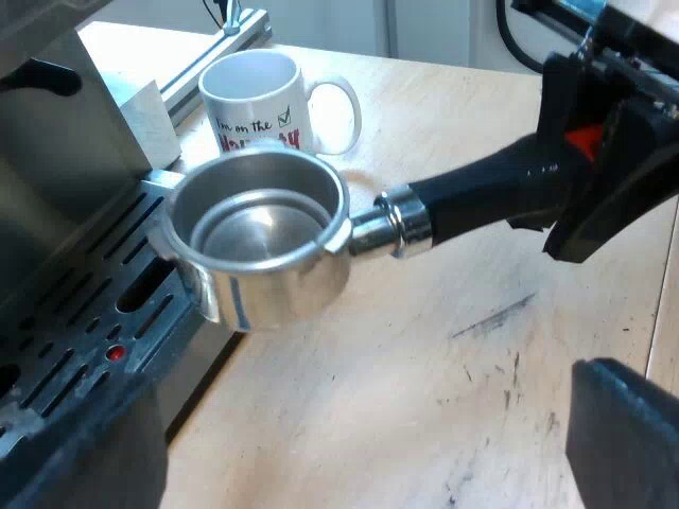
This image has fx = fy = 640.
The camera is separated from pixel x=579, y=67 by 25 cm.
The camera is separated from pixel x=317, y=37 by 137 cm.
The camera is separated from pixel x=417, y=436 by 38 cm.
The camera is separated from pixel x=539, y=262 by 46 cm.
